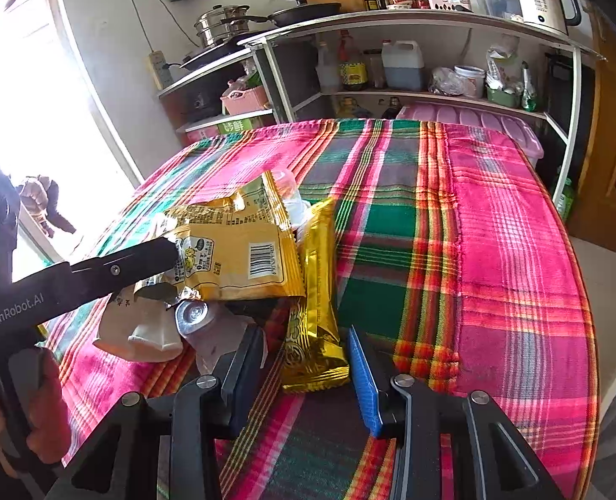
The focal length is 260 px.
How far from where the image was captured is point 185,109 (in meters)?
1.145

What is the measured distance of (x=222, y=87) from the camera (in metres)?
1.024

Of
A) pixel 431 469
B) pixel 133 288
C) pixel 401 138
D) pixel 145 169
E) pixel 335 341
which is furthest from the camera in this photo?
pixel 145 169

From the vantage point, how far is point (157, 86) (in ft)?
3.151

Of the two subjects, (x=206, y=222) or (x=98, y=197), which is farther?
(x=98, y=197)

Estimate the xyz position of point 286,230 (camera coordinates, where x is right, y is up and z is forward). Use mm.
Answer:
(-13, 11, 154)

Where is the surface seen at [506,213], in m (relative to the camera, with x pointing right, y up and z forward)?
(0.155, 0.032, 0.159)

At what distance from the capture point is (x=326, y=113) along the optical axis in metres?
1.133

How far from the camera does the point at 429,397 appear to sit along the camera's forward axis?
65 mm

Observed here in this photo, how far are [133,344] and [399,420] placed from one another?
0.503 ft

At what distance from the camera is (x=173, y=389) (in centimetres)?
12.7

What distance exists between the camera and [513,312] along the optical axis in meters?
0.110

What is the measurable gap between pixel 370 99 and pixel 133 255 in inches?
46.36

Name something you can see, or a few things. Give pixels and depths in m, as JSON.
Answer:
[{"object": "gold wrapper", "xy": [314, 316], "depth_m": 0.118}]

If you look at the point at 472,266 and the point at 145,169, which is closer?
the point at 472,266

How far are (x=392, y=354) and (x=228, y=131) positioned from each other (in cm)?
126.1

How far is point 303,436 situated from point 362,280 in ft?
0.308

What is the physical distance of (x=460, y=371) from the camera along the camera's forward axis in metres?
0.100
